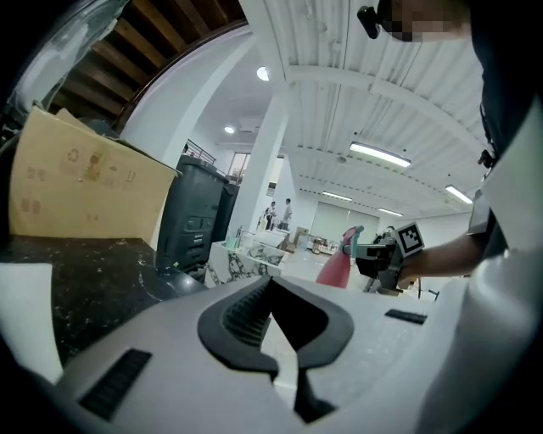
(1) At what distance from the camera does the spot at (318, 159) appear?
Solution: I'd estimate 304.0 centimetres.
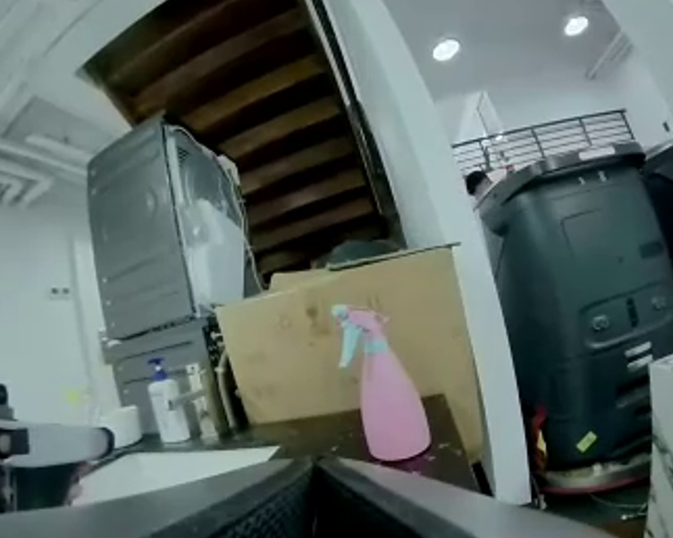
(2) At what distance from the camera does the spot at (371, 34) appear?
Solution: I'd estimate 88.7 centimetres.
